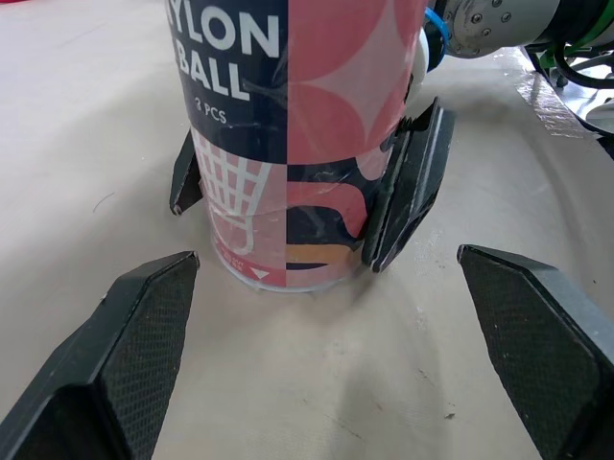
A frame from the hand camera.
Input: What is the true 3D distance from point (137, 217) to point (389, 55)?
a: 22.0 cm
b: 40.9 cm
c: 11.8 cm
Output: c
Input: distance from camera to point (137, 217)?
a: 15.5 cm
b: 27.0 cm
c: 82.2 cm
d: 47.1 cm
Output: a
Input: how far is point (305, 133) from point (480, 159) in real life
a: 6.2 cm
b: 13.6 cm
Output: b
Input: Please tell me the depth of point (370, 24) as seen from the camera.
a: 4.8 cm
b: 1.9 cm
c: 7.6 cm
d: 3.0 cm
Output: c
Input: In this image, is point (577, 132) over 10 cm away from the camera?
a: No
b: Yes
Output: b
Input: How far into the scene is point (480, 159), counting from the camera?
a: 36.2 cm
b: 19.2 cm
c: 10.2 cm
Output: b
